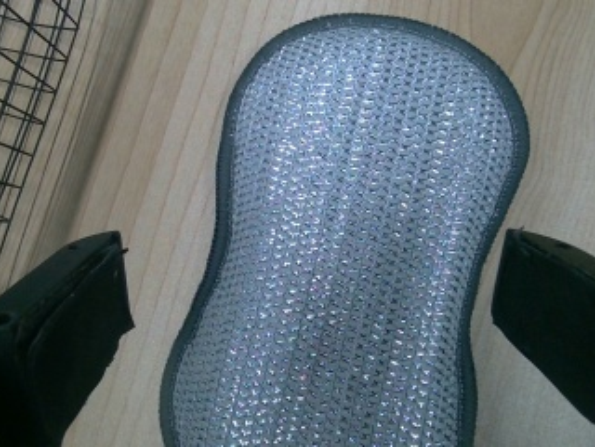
1. the depth at the point at <391, 356>?
[A] 7.0 centimetres
[B] 22.5 centimetres
[C] 12.5 centimetres
[D] 40.4 centimetres
[C]
2. I wonder if the point at <185, 252> is further away from the camera than the point at <382, 421>.
[A] Yes
[B] No
[A]
3. Give me the depth of the point at <279, 282>.
[A] 12.8 centimetres
[B] 48.2 centimetres
[C] 6.6 centimetres
[D] 24.9 centimetres
[A]
4. Quick one: depth of the point at <489, 101>?
[A] 6.1 centimetres
[B] 28.0 centimetres
[C] 60.0 centimetres
[D] 13.1 centimetres
[D]
5. How far does the camera sit from the point at <218, 187>?
[A] 9.5 centimetres
[B] 13.8 centimetres
[B]
